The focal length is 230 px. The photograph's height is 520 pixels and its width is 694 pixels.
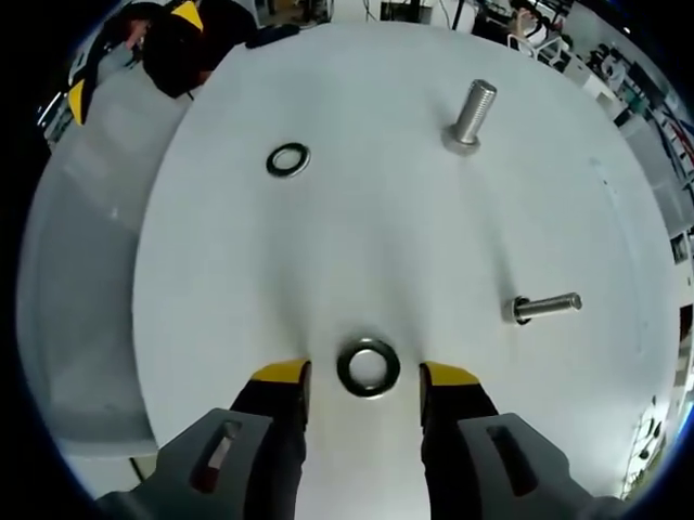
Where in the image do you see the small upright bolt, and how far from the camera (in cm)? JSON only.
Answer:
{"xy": [547, 307], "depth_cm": 9.0}

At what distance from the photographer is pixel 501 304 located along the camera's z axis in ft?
0.421

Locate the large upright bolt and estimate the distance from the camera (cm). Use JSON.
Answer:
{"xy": [471, 115], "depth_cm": 12.6}

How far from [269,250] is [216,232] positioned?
0.163 ft

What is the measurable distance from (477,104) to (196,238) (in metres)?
0.228

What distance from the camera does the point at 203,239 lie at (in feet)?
0.477

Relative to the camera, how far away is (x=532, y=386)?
4.37 inches

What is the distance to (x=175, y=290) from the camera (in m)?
0.135

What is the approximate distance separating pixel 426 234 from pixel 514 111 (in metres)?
0.238

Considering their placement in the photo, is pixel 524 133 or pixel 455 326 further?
pixel 524 133

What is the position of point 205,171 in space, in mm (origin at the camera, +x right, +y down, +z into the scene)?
(-136, -84, 164)

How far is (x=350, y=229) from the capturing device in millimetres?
144

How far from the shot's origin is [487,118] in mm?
178

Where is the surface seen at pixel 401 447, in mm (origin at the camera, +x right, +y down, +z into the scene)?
(28, 112, 106)

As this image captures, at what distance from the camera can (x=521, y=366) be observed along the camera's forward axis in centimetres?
11.6

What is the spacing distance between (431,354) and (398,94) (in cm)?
23.5

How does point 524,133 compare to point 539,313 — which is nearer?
point 539,313

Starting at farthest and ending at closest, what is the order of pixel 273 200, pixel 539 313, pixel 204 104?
pixel 204 104 → pixel 273 200 → pixel 539 313

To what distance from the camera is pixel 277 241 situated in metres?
0.143
